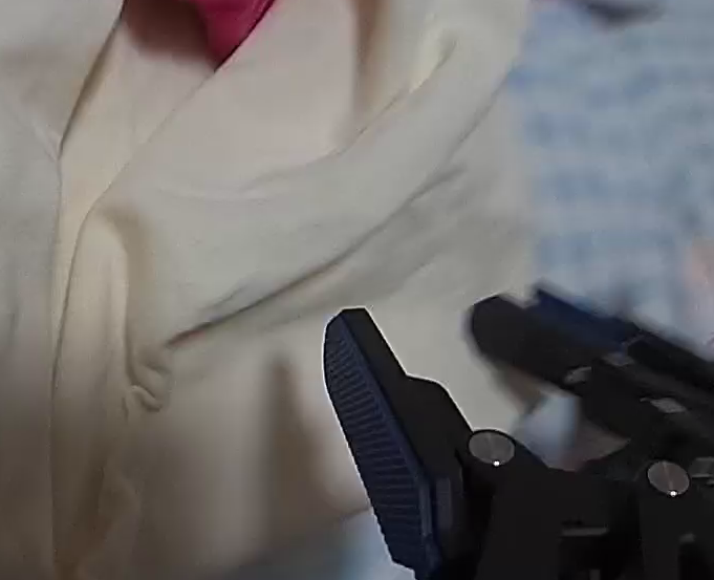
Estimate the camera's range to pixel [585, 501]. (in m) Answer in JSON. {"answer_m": 0.082}
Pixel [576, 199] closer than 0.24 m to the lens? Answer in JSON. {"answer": false}
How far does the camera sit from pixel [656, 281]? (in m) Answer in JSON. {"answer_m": 0.375}
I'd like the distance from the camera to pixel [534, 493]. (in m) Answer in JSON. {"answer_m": 0.082}
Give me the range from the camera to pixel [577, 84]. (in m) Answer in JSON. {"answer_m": 0.352}
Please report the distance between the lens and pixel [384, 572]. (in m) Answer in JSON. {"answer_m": 0.195}
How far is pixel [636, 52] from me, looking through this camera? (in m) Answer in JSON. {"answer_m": 0.444}
